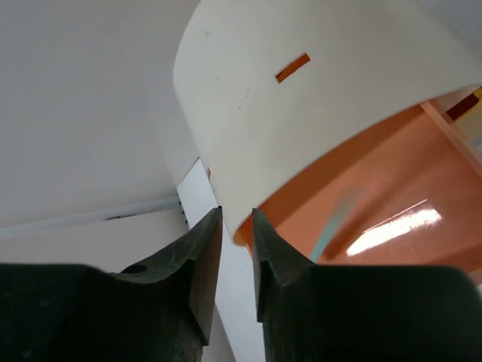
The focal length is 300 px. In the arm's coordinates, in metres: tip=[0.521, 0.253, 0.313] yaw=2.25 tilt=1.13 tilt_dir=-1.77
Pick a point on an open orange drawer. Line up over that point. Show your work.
Open orange drawer: at (376, 188)
Going straight down, the gripper lands at: (357, 196)
Gap right in the picture ≈ 0.014 m
Gap up in the picture ≈ 0.008 m
Picture right, in the arm's axes = (cos(yaw), sin(yaw)) = (cos(2.25), sin(2.25)) = (-0.628, 0.778)
Picture up, in the arm's axes = (-sin(yaw), cos(yaw)) = (-0.778, -0.628)
Move = gap right × picture right + gap up × picture up = 0.014 × (-0.628, 0.778) + 0.008 × (-0.778, -0.628) = (-0.015, 0.006) m
Goal = tip + move = (0.521, 0.253) + (-0.015, 0.006) = (0.506, 0.259) m
Distance to move = √((-0.015)² + 0.006²) = 0.016 m
Lined up before the move (within 0.02 m)? 0.016 < 0.02, so yes
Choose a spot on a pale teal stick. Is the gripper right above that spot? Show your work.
Pale teal stick: at (331, 225)
Going straight down, the gripper lands at: (357, 196)
Gap right in the picture ≈ -0.021 m
Gap up in the picture ≈ -0.024 m
Picture right, in the arm's axes = (cos(yaw), sin(yaw)) = (cos(2.25), sin(2.25)) = (-0.628, 0.778)
Picture up, in the arm's axes = (-sin(yaw), cos(yaw)) = (-0.778, -0.628)
Move = gap right × picture right + gap up × picture up = -0.021 × (-0.628, 0.778) + (-0.024) × (-0.778, -0.628) = (0.032, -0.001) m
Goal = tip + move = (0.521, 0.253) + (0.032, -0.001) = (0.553, 0.252) m
Distance to move = √(0.032² + (-0.001)²) = 0.032 m
Lined up (within 0.02 m)? 0.032 ≥ 0.02, so no
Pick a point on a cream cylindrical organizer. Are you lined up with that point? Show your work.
Cream cylindrical organizer: at (301, 97)
Going straight down, the gripper lands at: (357, 196)
Gap right in the picture ≈ 0.002 m
Gap up in the picture ≈ 0.063 m
Picture right, in the arm's axes = (cos(yaw), sin(yaw)) = (cos(2.25), sin(2.25)) = (-0.628, 0.778)
Picture up, in the arm's axes = (-sin(yaw), cos(yaw)) = (-0.778, -0.628)
Move = gap right × picture right + gap up × picture up = 0.002 × (-0.628, 0.778) + 0.063 × (-0.778, -0.628) = (-0.050, -0.038) m
Goal = tip + move = (0.521, 0.253) + (-0.050, -0.038) = (0.471, 0.215) m
Distance to move = √((-0.050)² + (-0.038)²) = 0.063 m
Lined up (within 0.02 m)? 0.063 ≥ 0.02, so no
